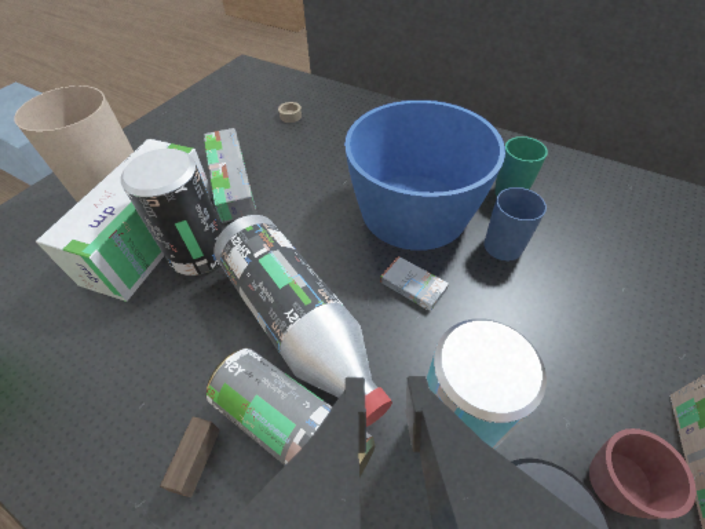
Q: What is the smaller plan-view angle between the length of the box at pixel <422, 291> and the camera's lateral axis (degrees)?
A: 37
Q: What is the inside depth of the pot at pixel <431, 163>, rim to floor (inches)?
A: 3.7
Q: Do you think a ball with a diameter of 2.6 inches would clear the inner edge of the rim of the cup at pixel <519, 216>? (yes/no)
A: No
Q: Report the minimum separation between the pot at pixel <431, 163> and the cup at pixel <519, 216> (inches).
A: 0.4
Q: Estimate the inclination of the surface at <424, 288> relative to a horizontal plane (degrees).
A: 0
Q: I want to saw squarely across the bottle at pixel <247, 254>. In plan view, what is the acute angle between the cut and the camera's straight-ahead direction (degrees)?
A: 54
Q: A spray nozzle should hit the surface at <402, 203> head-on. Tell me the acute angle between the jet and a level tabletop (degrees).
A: 6
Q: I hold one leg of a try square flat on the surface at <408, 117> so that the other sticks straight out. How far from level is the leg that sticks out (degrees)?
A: 7
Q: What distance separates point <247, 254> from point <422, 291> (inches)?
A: 6.9
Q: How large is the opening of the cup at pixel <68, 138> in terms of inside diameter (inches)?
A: 3.3
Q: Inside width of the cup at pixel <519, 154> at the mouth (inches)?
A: 1.7
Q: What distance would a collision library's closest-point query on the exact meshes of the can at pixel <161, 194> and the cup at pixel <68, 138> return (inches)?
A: 3.1
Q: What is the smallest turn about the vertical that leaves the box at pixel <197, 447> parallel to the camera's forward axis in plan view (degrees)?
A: 15
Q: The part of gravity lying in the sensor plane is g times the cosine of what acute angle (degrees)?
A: 52
